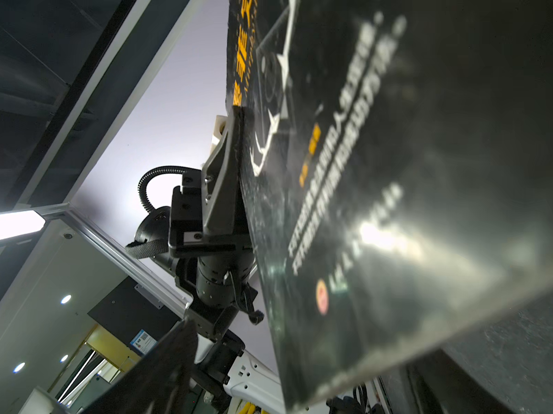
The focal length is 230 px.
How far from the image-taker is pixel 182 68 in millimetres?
669

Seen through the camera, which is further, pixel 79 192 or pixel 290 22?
pixel 79 192

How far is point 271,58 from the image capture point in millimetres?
92

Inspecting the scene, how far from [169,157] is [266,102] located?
686mm

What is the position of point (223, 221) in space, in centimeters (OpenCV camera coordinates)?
(-3.7, 0.9, 17.0)

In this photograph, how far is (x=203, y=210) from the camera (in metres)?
0.184

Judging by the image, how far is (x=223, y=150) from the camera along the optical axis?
17.4 cm

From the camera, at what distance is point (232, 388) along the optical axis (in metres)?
0.449

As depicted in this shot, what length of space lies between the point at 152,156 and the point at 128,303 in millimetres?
469

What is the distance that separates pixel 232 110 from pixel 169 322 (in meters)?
0.874

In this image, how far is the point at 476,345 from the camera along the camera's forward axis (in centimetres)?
40.4

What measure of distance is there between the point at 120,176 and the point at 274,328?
79.2 centimetres

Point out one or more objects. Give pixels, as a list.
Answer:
- blurred black book (390, 236)

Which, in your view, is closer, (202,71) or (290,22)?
(290,22)

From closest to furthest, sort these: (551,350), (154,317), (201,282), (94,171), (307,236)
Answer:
(307,236) < (201,282) < (551,350) < (94,171) < (154,317)

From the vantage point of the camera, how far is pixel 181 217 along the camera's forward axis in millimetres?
194

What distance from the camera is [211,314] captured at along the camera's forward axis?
278 millimetres

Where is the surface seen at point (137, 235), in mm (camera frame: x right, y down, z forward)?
(-146, 28, 261)
